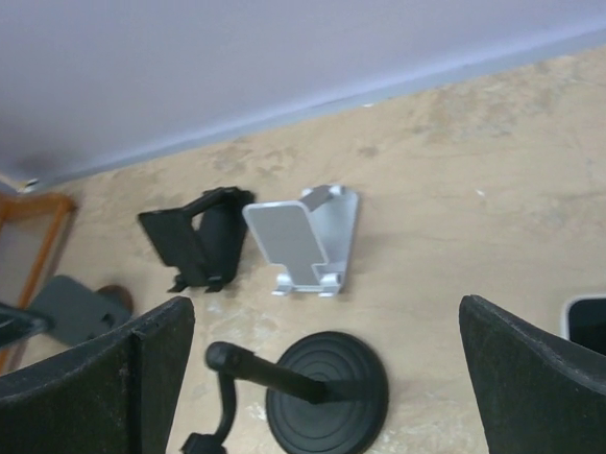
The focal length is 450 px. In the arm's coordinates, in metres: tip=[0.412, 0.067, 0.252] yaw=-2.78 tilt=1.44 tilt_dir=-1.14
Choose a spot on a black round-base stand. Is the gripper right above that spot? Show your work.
Black round-base stand: at (326, 432)
Where the gripper would land: (474, 425)
Error right in the picture ≈ -0.112 m
Error up in the picture ≈ 0.000 m
Picture right, in the arm's axes = (cos(yaw), sin(yaw)) = (cos(-2.78), sin(-2.78)) = (-0.935, -0.354)
Picture up, in the arm's axes = (-sin(yaw), cos(yaw)) = (0.354, -0.935)
Move = error right × picture right + error up × picture up = -0.112 × (-0.935, -0.354) + 0.000 × (0.354, -0.935) = (0.105, 0.040) m
Goal = tip + move = (0.412, 0.067) + (0.105, 0.040) = (0.517, 0.107) m
Length of the move = √(0.105² + 0.040²) = 0.112 m
Lined up (within 0.02 m)? 0.112 ≥ 0.02, so no
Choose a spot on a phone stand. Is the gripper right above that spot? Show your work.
Phone stand: at (301, 229)
Where the gripper would land: (474, 425)
Error right in the picture ≈ -0.104 m
Error up in the picture ≈ 0.154 m
Picture right, in the arm's axes = (cos(yaw), sin(yaw)) = (cos(-2.78), sin(-2.78)) = (-0.935, -0.354)
Picture up, in the arm's axes = (-sin(yaw), cos(yaw)) = (0.354, -0.935)
Move = error right × picture right + error up × picture up = -0.104 × (-0.935, -0.354) + 0.154 × (0.354, -0.935) = (0.152, -0.107) m
Goal = tip + move = (0.412, 0.067) + (0.152, -0.107) = (0.564, -0.040) m
Length of the move = √(0.152² + (-0.107)²) = 0.186 m
Lined up (within 0.02 m)? 0.186 ≥ 0.02, so no
